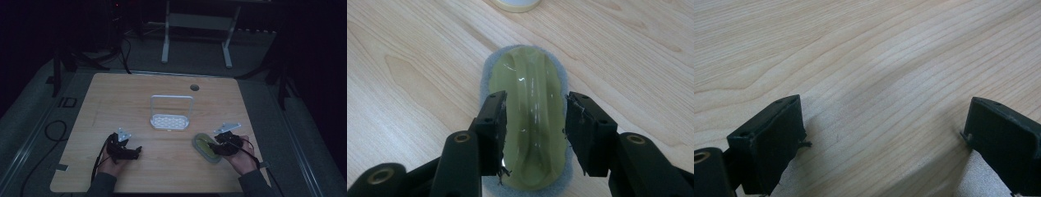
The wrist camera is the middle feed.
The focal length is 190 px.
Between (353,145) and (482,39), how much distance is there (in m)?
0.15

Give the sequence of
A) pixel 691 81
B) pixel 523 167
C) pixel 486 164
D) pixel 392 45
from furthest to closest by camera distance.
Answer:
1. pixel 691 81
2. pixel 392 45
3. pixel 523 167
4. pixel 486 164

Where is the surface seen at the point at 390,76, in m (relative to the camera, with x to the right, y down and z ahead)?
(-0.125, -0.021, 0.180)

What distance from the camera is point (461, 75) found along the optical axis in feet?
0.61

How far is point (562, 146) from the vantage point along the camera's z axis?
14.5cm

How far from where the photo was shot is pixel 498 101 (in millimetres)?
95

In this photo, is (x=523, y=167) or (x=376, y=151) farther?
(x=376, y=151)

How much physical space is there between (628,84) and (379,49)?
0.26 m

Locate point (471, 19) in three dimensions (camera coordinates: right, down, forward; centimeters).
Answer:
(-5.3, -8.6, 20.6)

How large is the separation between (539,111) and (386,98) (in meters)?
0.14

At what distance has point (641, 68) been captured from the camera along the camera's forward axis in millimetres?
211

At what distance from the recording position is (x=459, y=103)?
0.588ft

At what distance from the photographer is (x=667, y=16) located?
0.24 m

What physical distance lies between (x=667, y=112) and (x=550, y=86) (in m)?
0.14

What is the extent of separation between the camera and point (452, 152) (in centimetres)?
6.3

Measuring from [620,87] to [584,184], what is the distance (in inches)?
4.15

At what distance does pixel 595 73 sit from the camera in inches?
8.00

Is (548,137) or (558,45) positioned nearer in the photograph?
(548,137)

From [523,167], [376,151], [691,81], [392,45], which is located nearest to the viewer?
[523,167]

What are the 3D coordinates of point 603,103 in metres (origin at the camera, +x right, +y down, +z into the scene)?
(0.085, 0.005, 0.194)

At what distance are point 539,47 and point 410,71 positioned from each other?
13.3 cm

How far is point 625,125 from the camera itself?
190 mm

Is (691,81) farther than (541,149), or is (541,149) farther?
(691,81)
